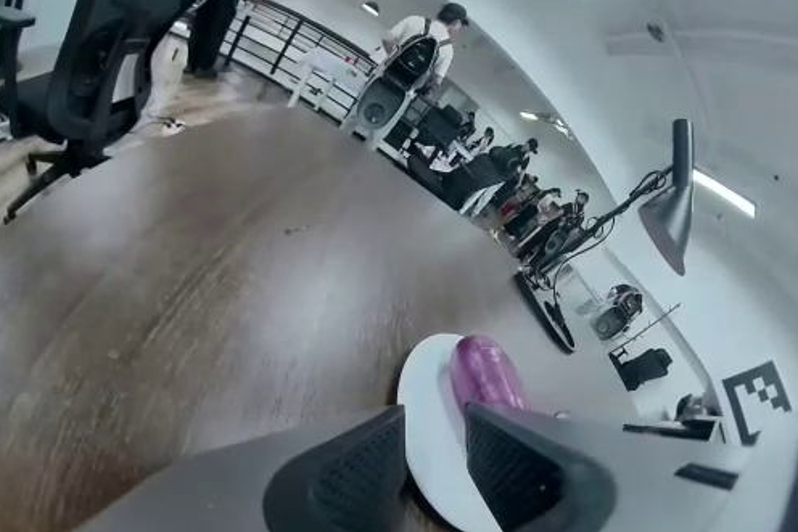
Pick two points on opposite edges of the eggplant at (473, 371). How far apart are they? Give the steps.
True size ≈ 4.7 cm
Opposite edges: (450, 373), (515, 370)
Size in the image = √((515 − 450)² + (373 − 370)²) = 65 px
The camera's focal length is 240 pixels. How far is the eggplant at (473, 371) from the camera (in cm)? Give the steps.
Depth = focal length × true size ÷ size in the image = 240 × 4.7 ÷ 65 = 17.4 cm
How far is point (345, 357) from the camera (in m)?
0.145
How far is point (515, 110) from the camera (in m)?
3.407
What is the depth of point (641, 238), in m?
3.520
